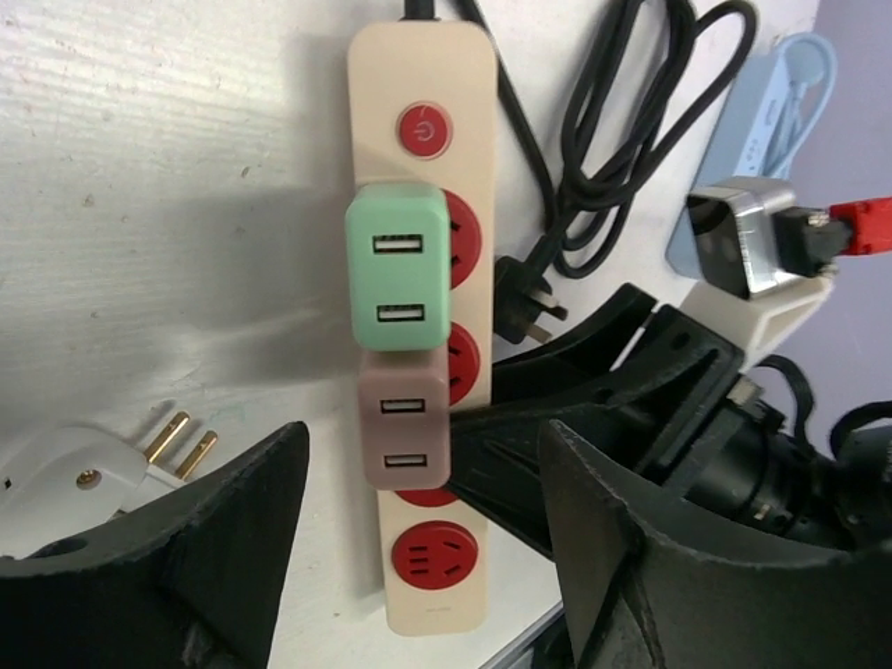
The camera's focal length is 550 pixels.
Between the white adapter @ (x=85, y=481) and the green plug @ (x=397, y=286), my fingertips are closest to the green plug.
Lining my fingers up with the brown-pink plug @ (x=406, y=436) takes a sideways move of 0.6cm to the left.
